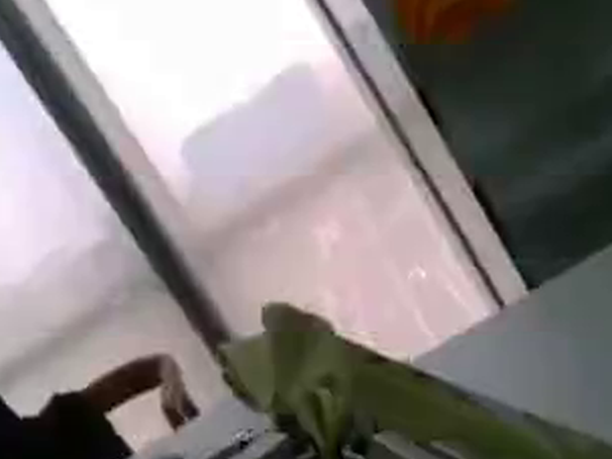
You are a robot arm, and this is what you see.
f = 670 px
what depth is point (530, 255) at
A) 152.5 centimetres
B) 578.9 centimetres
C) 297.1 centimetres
A)
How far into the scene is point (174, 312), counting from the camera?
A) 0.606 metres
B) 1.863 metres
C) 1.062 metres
B)
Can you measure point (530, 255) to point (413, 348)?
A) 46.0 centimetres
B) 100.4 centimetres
A)
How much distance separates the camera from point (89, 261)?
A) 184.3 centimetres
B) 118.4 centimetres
A)
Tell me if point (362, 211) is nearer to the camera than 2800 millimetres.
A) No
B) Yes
B)
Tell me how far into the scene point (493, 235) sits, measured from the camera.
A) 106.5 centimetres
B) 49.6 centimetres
A)
